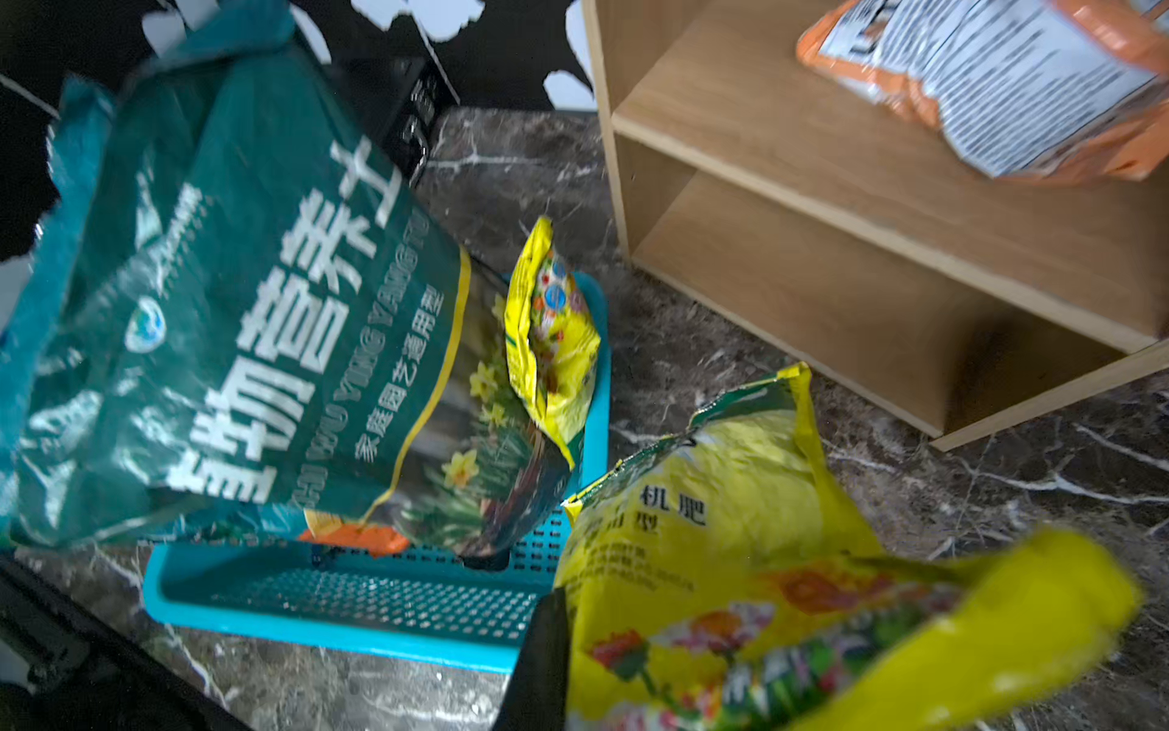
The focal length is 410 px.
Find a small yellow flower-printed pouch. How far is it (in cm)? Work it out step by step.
Position in the image: (554, 341)
Edge pixels: (542, 217), (561, 452)
Size in pixels = √((561 - 542)² + (452 - 217)²) = 236 px
Actual size ≈ 14.8 cm
Depth = focal length × actual size / size in pixels = 410 × 14.8 / 236 = 25.7 cm
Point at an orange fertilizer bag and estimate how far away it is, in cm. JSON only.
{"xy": [1037, 82], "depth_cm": 19.2}
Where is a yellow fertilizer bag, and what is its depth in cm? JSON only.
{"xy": [744, 613], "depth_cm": 7.2}
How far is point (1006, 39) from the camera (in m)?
0.194
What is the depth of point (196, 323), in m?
0.157
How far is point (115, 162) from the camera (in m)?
0.146
